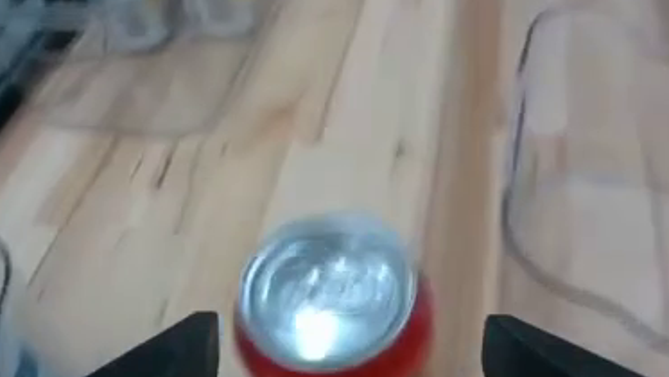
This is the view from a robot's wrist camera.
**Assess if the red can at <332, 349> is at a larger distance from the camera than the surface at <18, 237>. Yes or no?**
no

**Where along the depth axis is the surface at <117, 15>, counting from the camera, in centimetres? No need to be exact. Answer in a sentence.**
The surface at <117, 15> sits about 45 centimetres away.

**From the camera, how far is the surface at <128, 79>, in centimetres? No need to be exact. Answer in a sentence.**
The depth is 46 centimetres.

